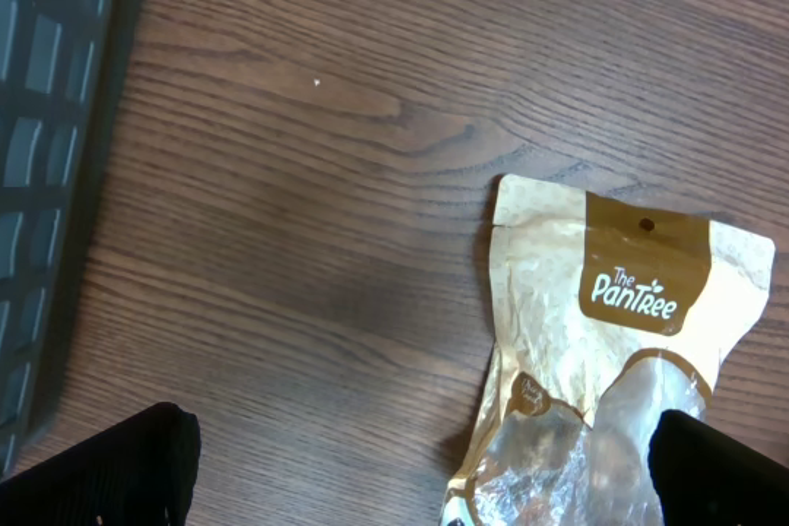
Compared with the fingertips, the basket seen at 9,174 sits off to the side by 14.8 centimetres left.
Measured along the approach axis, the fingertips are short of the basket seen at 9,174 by 9.7 centimetres.
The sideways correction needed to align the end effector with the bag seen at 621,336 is 9.9 centimetres right.
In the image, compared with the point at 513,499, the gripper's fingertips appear higher.
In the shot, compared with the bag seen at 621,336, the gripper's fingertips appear lower.
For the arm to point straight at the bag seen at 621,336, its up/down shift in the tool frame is 6.1 centimetres down.
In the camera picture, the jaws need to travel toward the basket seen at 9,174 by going up.
